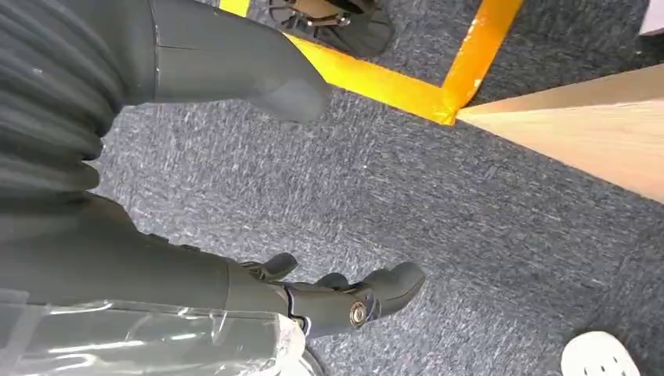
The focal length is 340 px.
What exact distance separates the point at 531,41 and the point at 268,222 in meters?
0.61

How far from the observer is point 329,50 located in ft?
2.12

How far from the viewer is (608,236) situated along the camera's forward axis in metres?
0.63

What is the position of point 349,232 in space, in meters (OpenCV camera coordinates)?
(0.036, 0.088, 0.720)

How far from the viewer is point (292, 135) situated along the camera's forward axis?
27.37 inches

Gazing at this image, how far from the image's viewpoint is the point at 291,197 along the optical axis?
726 millimetres

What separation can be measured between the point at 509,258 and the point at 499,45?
1.323 ft

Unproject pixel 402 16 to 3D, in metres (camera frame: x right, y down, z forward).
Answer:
(0.127, -0.315, 0.608)

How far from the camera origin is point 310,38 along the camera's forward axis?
2.119 ft

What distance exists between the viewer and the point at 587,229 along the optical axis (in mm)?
631

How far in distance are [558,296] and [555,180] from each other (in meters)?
0.24

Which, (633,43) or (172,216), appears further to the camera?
(172,216)

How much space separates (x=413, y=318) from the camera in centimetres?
74.0

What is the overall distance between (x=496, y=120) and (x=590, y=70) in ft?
1.17

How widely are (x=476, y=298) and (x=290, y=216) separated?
0.43 metres

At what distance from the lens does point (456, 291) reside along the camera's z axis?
2.321 ft

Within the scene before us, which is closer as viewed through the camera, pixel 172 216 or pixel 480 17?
pixel 480 17

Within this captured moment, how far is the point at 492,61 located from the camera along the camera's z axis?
23.51 inches

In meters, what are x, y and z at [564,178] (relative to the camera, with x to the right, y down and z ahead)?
(0.428, -0.023, 0.618)

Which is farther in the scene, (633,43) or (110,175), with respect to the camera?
(110,175)

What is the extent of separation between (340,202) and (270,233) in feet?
0.58
